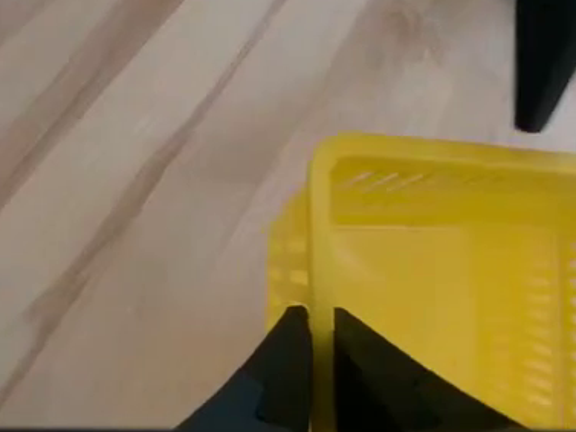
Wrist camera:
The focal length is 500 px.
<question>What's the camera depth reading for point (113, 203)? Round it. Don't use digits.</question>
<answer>Twenty-three centimetres</answer>
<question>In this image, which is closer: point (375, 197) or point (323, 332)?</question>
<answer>Point (323, 332)</answer>
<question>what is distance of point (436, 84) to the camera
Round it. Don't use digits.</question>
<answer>Thirty-eight centimetres</answer>
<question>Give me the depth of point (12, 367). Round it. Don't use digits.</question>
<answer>Nineteen centimetres</answer>
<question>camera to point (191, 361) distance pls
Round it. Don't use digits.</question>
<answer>Twenty-three centimetres</answer>
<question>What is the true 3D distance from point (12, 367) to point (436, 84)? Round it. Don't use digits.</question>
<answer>Thirty-three centimetres</answer>
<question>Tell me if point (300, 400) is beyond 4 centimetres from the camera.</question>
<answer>Yes</answer>
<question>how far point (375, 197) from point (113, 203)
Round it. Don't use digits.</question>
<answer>Fourteen centimetres</answer>
